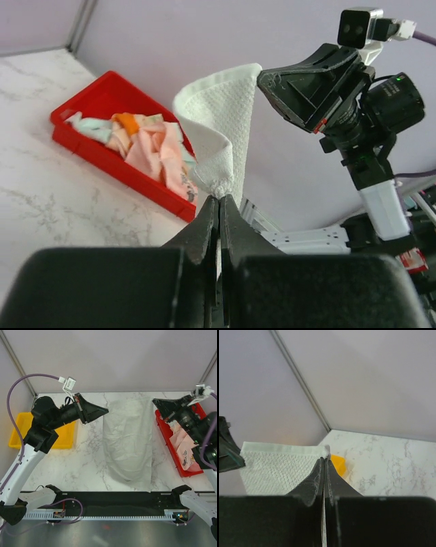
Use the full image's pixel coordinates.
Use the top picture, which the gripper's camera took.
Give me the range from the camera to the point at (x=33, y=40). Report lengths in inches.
28.1 inches.

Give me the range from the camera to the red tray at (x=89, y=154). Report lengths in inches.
23.9 inches.

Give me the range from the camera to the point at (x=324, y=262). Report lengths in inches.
1.3 inches.

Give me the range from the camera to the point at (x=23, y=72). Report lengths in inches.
26.2 inches.

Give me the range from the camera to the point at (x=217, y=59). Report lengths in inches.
30.0 inches.

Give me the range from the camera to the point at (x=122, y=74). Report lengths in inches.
34.1 inches.

